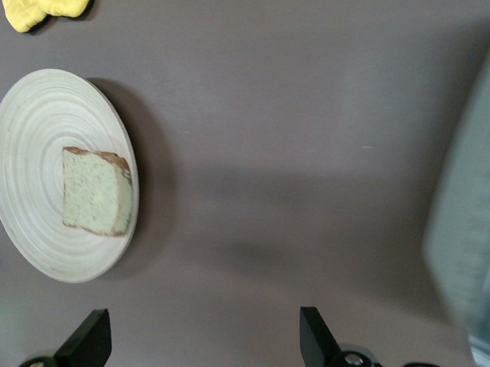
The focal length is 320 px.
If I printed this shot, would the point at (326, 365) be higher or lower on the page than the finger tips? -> Lower
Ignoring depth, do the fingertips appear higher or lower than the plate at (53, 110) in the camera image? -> Lower
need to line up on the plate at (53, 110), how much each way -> 23.4 cm left, then 14.9 cm up
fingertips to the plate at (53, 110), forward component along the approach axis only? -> Approximately 31.6 cm
